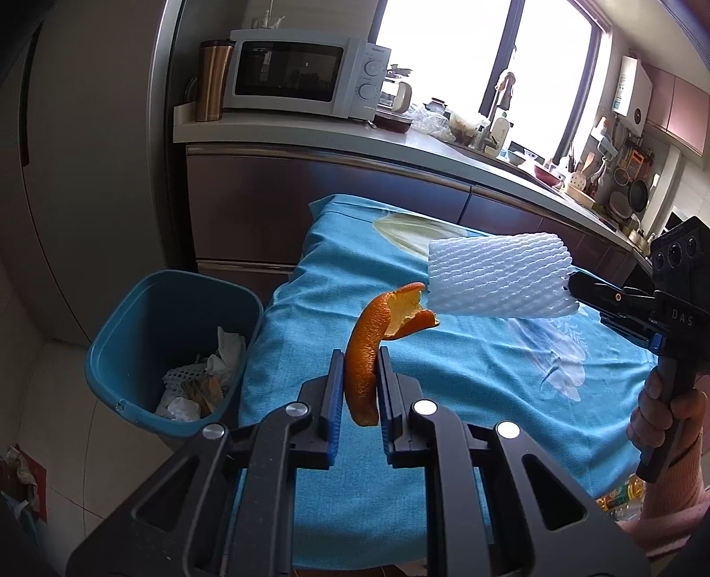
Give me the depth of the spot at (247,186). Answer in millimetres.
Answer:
559 millimetres
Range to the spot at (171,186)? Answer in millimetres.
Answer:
506 millimetres
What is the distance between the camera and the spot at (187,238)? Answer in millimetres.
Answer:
648 millimetres
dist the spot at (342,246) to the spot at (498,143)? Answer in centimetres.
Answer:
116.7 centimetres
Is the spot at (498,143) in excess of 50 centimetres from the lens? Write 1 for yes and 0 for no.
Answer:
1
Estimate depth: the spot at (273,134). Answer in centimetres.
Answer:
49.0 centimetres
